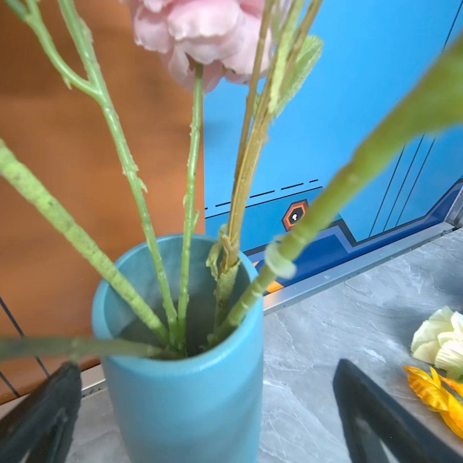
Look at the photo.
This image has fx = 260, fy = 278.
The white rosebud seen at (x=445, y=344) doesn't move. Which way, right or left, does the blue vase need to travel in the image to reach it?

Right

Relative to where the blue vase is, is the white rosebud farther from the lens or closer to it?

Farther

